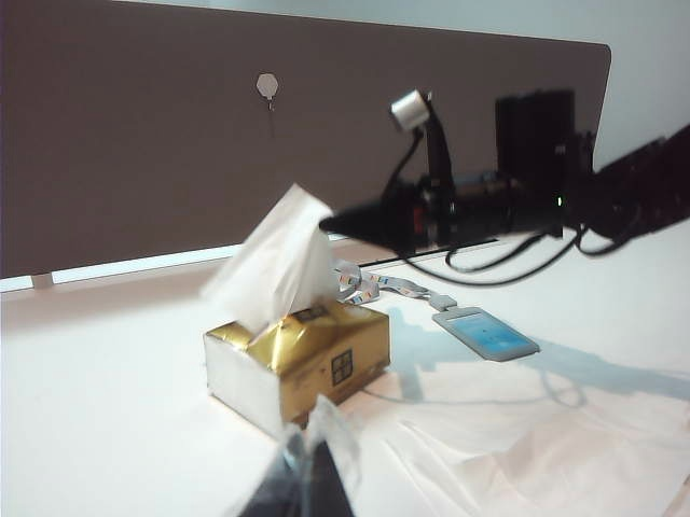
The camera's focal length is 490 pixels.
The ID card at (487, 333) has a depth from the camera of 0.535 m.
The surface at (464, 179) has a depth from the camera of 0.392 m.
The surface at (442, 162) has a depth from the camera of 0.388 m.
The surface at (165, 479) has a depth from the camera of 0.335 m.
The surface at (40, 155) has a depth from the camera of 0.578 m.
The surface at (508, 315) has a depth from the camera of 0.591 m.
